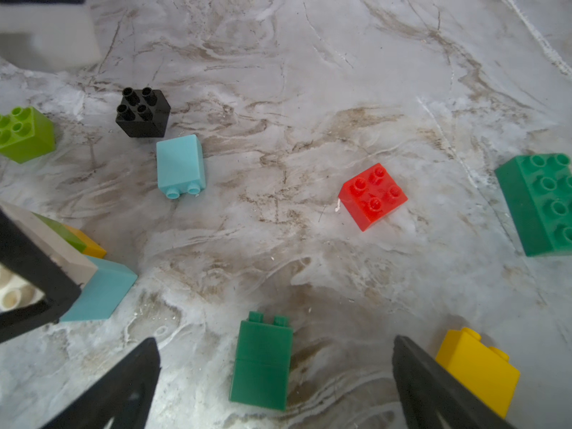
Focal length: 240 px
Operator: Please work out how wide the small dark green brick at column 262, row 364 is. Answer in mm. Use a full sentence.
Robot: The small dark green brick at column 262, row 364 has a width of 31 millimeters.
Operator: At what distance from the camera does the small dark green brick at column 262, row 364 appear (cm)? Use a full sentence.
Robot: The z-distance from the camera to the small dark green brick at column 262, row 364 is 13.6 centimeters.
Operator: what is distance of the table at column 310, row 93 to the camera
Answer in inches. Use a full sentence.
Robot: From the lens, the table at column 310, row 93 is about 8.6 inches away.
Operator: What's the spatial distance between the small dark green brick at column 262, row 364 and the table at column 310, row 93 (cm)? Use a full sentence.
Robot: A straight line from the small dark green brick at column 262, row 364 to the table at column 310, row 93 would be 20.3 centimeters long.
